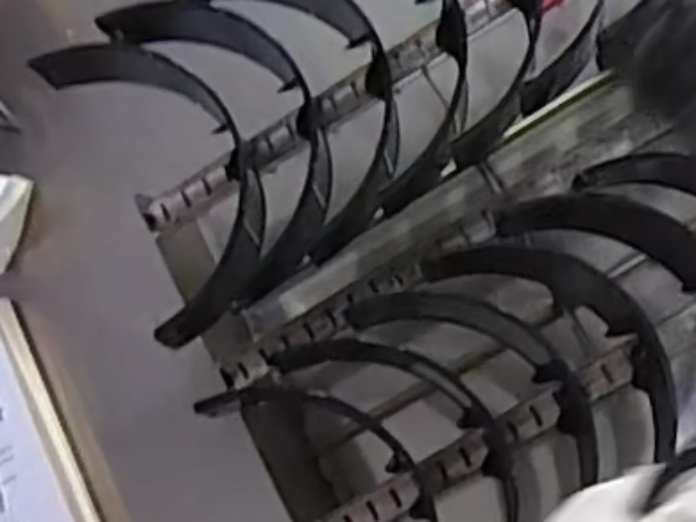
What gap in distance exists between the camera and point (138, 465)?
0.59m

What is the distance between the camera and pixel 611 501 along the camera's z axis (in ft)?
0.80

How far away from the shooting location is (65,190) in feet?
2.06

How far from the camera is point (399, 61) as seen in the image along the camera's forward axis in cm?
49.5

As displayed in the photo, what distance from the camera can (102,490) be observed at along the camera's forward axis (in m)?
0.58

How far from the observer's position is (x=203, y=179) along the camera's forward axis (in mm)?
519

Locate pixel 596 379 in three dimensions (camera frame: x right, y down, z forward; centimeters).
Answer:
(11.0, 5.2, 44.1)

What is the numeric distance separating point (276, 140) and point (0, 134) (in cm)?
19.5

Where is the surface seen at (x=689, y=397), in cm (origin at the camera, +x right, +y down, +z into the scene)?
(16.7, 6.7, 48.3)

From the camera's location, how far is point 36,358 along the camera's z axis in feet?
1.96

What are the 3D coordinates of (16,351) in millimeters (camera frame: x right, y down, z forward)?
(-171, 48, 594)

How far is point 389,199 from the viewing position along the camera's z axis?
1.459 ft

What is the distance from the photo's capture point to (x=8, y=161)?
0.63 m
